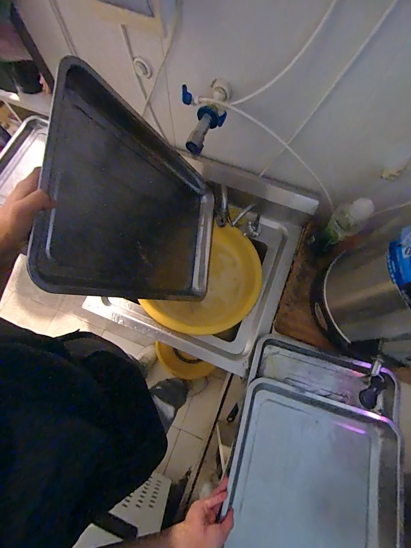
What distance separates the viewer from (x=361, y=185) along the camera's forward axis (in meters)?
0.591

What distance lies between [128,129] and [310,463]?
81.7 centimetres

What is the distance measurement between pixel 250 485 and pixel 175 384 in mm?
723

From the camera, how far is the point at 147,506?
2.896 feet

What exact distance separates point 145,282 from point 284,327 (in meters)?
0.373

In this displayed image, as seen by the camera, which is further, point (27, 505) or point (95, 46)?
point (95, 46)

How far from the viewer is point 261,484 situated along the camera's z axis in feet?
1.837

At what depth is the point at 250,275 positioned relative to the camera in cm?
75.7

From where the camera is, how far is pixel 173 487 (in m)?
1.173

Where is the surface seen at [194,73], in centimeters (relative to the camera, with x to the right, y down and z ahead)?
(-2.4, -43.3, 54.5)

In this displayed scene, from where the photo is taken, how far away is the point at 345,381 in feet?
2.035

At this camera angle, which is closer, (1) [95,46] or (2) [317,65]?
(2) [317,65]

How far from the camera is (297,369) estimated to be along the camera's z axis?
2.070 ft

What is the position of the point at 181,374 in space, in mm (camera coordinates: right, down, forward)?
(-123, 507, 1267)

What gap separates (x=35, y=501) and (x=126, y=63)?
3.105ft

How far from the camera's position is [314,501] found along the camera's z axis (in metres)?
0.547

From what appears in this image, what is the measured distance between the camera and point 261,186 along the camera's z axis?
0.694 metres

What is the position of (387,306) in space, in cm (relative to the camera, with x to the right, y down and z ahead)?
(33.2, 5.9, 45.9)

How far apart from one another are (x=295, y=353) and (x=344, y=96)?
0.554m

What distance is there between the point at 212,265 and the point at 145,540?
2.022 feet

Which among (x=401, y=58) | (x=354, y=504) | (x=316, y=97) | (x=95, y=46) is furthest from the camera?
(x=95, y=46)

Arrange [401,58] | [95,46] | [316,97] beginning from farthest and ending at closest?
[95,46] → [316,97] → [401,58]

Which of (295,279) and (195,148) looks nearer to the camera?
(195,148)
